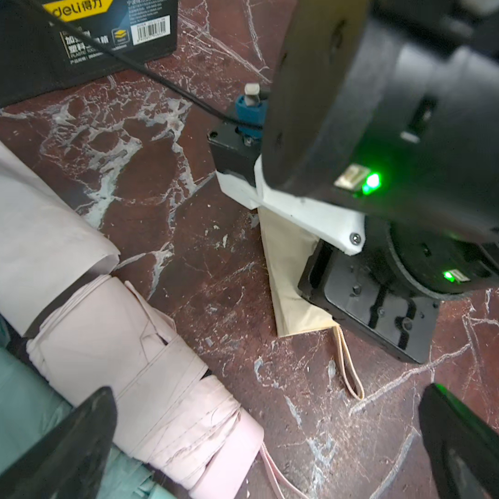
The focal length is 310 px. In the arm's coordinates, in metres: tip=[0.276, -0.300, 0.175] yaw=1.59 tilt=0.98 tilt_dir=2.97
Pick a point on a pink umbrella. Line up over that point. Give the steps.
Pink umbrella: pixel (138, 353)
Going straight down, the gripper lands at: (218, 397)
Error right in the picture ≈ -0.054 m
Error up in the picture ≈ 0.023 m
Picture right, in the arm's axes = (cos(yaw), sin(yaw)) = (cos(1.59), sin(1.59)) = (-0.019, 1.000)
Picture up, in the arm's axes = (-sin(yaw), cos(yaw)) = (-1.000, -0.019)
Move = error right * picture right + error up * picture up = -0.054 * (-0.019, 1.000) + 0.023 * (-1.000, -0.019) = (-0.022, -0.054) m
Target = tip + move = (0.276, -0.300) + (-0.022, -0.054) = (0.254, -0.354) m
Distance to move = sqrt((-0.022)^2 + (-0.054)^2) = 0.058 m
Already lined up (within 0.02 m)? 0.058 >= 0.02, so no
